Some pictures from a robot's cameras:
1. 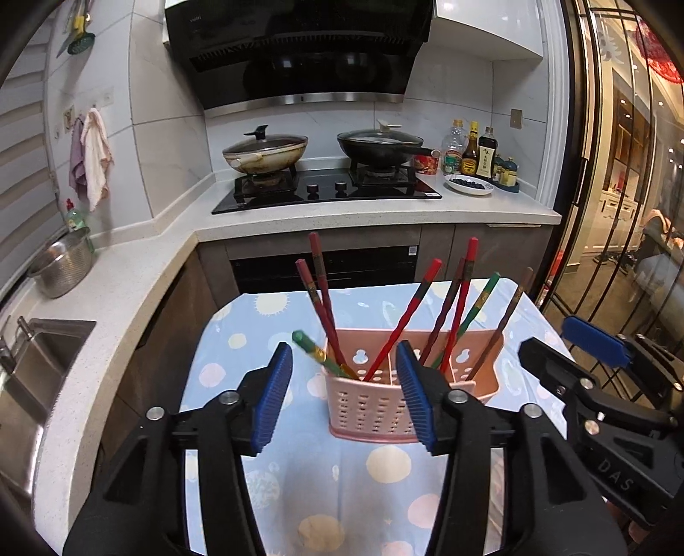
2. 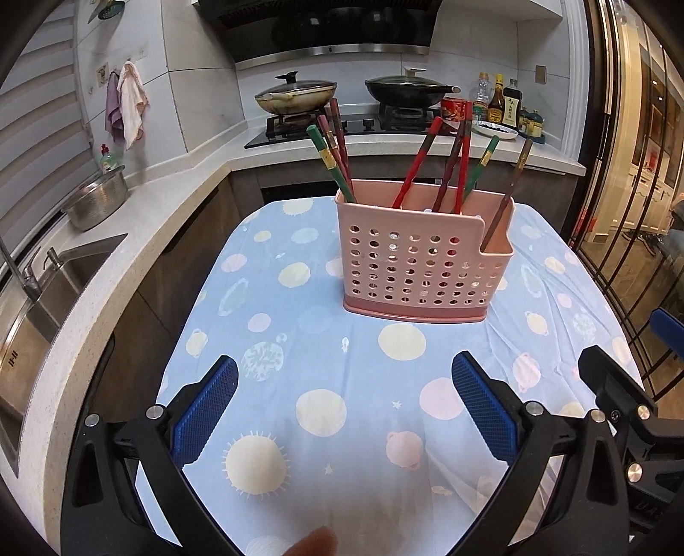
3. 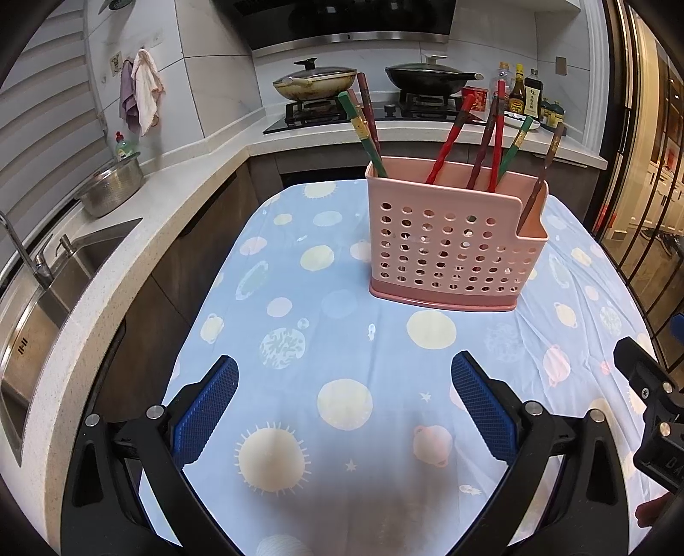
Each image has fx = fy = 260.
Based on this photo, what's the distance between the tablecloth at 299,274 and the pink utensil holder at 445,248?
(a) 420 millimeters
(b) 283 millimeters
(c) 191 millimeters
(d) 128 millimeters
c
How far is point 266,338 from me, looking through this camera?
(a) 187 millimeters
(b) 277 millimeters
b
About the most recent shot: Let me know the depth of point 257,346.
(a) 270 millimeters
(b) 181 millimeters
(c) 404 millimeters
a
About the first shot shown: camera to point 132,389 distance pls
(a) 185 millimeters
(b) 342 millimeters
b
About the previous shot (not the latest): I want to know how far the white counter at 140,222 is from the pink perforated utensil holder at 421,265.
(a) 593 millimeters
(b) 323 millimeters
a
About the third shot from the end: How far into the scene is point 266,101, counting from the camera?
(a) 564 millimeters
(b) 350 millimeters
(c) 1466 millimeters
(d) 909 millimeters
d
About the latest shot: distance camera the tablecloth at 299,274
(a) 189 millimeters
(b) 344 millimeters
b
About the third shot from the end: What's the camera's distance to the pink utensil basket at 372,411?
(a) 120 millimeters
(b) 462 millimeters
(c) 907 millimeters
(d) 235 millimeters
d
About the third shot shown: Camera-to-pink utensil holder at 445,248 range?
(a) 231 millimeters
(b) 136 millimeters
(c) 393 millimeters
a
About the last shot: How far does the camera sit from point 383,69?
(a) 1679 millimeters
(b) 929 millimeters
b
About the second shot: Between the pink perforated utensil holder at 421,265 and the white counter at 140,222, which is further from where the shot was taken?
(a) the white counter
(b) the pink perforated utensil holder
a
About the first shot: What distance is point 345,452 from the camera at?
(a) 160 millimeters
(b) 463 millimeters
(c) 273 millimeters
c
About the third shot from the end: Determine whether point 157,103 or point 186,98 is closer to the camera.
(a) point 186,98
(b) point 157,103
b
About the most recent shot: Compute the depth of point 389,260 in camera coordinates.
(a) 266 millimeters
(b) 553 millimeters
a
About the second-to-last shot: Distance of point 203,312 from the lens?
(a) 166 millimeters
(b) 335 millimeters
b
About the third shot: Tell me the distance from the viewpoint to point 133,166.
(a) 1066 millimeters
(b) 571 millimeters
b
